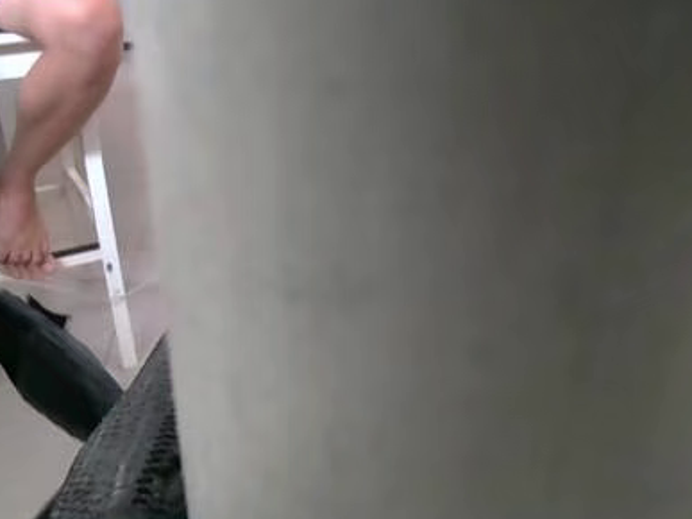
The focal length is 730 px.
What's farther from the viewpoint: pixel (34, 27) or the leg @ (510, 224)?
Pixel (34, 27).
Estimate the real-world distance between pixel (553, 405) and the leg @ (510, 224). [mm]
About 14 mm.
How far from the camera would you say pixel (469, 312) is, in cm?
About 5.0 cm.
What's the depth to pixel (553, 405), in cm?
About 5.2 cm.
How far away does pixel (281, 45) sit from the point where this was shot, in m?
About 0.047 m.
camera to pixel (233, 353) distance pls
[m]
About 0.059 m.
